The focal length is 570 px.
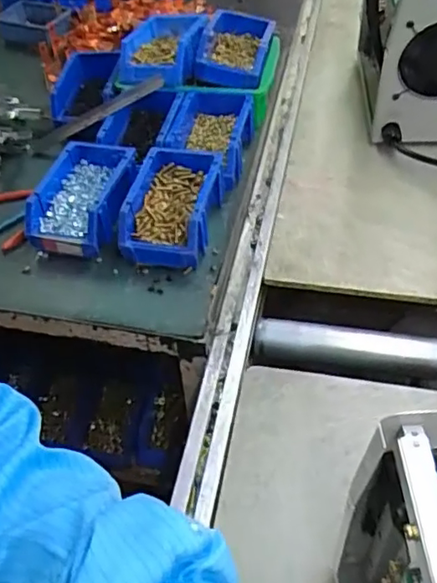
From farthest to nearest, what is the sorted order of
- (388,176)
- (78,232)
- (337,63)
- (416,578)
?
(337,63) → (388,176) → (78,232) → (416,578)

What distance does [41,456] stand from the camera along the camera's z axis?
12.23 inches

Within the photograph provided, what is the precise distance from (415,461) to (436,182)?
22.72 inches

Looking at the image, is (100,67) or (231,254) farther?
(100,67)

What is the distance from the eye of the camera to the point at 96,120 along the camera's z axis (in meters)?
0.855

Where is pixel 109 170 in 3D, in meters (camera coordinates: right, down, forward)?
(-0.152, -0.169, 0.787)

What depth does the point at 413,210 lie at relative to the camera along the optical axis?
79.4 cm

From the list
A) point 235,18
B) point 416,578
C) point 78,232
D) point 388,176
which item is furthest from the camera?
point 235,18

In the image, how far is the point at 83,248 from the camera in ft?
2.314

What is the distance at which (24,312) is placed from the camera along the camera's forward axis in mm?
682

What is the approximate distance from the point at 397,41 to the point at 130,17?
589mm

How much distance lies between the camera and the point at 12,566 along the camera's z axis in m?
0.275

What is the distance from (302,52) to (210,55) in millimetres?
272

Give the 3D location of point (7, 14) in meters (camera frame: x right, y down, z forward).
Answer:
(-0.501, -0.658, 1.323)

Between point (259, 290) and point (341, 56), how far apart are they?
1.854 ft

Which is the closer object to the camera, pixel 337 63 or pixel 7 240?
pixel 7 240

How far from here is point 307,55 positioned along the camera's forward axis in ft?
3.720

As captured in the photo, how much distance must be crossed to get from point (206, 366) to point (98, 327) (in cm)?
13.5

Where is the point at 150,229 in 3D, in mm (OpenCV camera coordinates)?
(-85, -78, 708)

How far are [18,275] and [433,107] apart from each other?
2.014 ft

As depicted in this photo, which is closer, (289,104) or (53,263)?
(53,263)

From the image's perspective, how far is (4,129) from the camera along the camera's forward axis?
88.7 centimetres

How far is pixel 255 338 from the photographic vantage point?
701 millimetres
